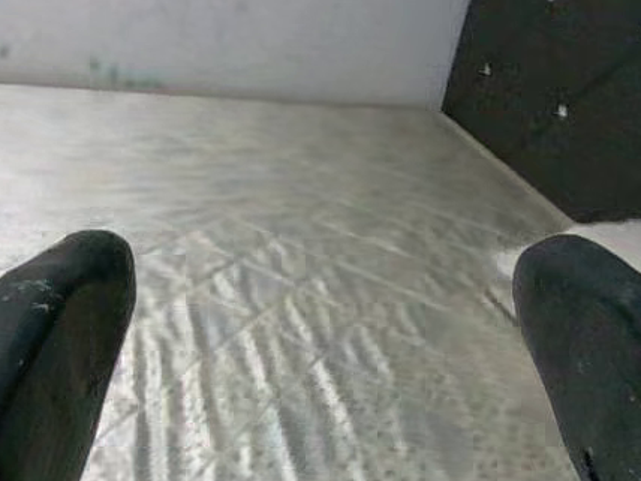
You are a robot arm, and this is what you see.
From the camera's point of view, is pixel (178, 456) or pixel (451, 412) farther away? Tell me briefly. That's pixel (451, 412).
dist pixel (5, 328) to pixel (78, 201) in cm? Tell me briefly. Just about 86.2 centimeters.
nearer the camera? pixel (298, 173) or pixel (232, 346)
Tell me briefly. Pixel (232, 346) is in front.
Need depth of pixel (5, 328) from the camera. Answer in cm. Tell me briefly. Around 6.6 centimeters.
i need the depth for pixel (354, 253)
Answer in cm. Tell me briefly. Depth: 87.9 centimeters.
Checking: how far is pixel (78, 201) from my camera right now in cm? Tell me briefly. That's 86.4 centimeters.
